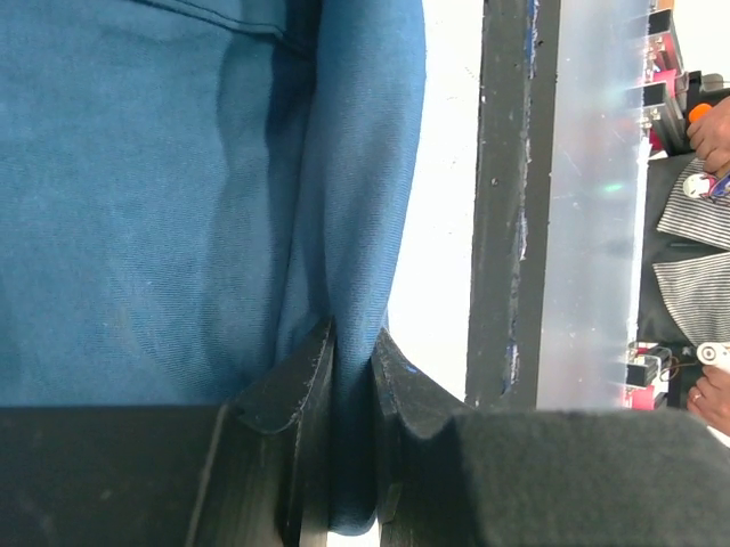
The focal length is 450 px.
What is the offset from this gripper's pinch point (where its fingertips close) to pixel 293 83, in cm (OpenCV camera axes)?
(-2.0, -8.5, 0.4)

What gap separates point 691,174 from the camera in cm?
73.9

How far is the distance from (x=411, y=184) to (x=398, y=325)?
0.291 feet

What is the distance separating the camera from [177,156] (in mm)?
126

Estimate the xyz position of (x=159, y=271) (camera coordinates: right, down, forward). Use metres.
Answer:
(-0.055, -0.002, 0.124)

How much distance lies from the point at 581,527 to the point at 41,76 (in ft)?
0.42

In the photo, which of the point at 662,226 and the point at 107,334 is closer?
the point at 107,334

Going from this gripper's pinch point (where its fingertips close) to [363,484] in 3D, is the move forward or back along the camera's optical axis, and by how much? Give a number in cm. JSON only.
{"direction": "back", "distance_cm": 3.1}

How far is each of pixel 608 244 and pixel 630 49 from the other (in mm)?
263

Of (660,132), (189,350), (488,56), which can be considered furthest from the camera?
(660,132)

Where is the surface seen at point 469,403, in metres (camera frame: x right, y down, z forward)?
(0.071, 0.079, 0.280)

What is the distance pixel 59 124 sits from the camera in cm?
10.4

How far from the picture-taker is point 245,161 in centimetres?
14.3

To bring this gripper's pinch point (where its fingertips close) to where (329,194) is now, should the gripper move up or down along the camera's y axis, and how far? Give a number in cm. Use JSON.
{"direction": "up", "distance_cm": 4.4}

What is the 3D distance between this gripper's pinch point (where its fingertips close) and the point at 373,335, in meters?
0.02

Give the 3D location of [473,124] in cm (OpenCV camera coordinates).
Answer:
(6.9, -9.0, 26.3)

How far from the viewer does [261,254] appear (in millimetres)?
149

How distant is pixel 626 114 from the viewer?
0.57 metres

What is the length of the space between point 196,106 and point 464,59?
180 mm

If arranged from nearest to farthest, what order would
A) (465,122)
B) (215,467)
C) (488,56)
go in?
(215,467)
(465,122)
(488,56)

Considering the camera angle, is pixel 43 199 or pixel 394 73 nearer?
pixel 43 199

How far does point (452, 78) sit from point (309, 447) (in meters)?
0.23

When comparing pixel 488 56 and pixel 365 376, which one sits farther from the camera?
pixel 488 56

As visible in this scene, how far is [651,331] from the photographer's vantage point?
86.9 cm

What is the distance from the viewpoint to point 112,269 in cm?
11.4

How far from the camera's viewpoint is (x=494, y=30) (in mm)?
281

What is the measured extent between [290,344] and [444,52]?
0.18m
